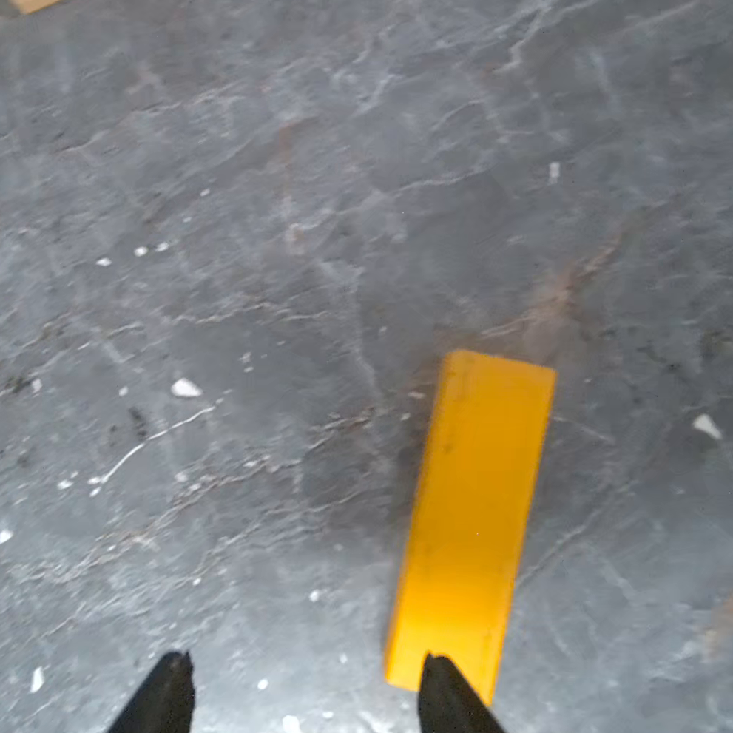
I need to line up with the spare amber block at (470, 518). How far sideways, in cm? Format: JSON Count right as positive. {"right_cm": 4.4}
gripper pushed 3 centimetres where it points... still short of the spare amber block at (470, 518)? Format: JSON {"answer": true}
